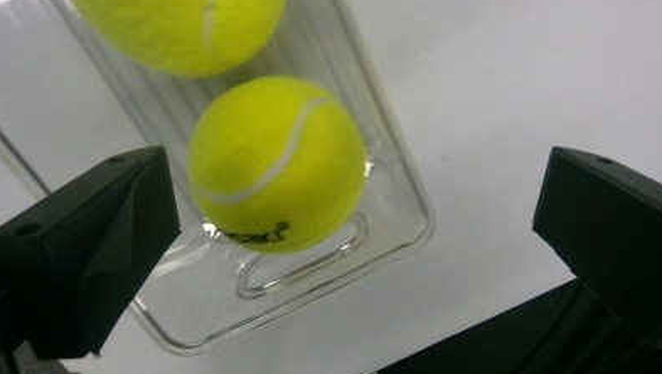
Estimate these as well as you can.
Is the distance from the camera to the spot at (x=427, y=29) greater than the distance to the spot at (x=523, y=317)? Nope.
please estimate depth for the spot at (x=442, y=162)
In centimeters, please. Depth: 19.0 cm.
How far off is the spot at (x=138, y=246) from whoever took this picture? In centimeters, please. Estimated at 7.6 cm.
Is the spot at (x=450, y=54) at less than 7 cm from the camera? Nope.
